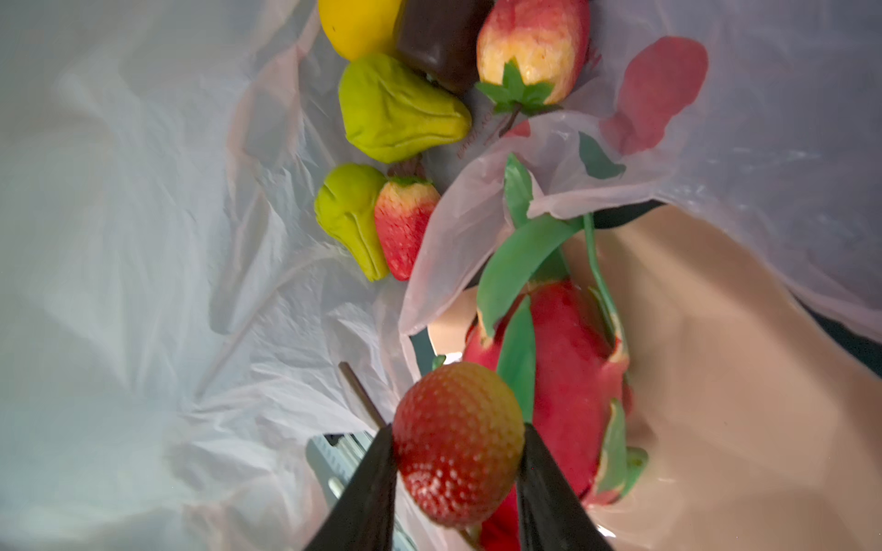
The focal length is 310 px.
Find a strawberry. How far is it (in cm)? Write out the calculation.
Location: (409, 198)
Edge pixels: (385, 257), (416, 177)
Span in the image = sqrt((416 - 385)^2 + (257 - 177)^2) = 86 px
Physical span ≈ 6.1 cm
Depth = focal length * physical span / span in the image = 310 * 6.1 / 86 = 22.0 cm
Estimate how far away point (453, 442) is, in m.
0.075
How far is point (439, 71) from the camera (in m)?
0.185
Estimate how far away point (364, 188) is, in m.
0.244
